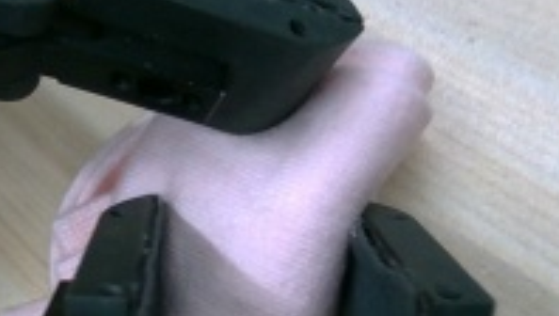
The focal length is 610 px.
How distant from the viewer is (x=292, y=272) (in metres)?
0.085

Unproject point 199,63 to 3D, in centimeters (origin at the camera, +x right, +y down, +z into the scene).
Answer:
(-1.2, -1.3, 8.8)

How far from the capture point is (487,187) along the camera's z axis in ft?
0.384

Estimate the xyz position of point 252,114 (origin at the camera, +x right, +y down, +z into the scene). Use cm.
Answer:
(-0.4, -0.6, 8.9)

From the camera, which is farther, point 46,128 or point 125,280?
point 46,128

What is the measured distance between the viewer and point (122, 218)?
0.278 ft

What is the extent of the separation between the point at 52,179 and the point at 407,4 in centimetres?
8.6

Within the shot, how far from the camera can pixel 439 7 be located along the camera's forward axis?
5.15 inches

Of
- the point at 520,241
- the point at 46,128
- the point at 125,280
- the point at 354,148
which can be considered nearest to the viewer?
the point at 125,280

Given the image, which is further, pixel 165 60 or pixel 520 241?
pixel 520 241

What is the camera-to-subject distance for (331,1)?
0.094 metres

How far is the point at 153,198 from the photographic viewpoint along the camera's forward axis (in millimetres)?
91

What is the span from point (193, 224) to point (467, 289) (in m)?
0.040

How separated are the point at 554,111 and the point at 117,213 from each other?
0.081 metres

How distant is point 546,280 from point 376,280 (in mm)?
46

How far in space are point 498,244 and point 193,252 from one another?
56 millimetres

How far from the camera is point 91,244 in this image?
0.077 meters

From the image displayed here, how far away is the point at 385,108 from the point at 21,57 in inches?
1.99

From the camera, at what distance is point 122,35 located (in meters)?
0.082

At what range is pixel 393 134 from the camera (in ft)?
0.305

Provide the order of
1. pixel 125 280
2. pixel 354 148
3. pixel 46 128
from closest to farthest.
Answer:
pixel 125 280, pixel 354 148, pixel 46 128

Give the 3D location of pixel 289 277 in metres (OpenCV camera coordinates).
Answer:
(0.001, 0.017, 0.085)

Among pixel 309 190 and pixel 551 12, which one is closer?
pixel 309 190
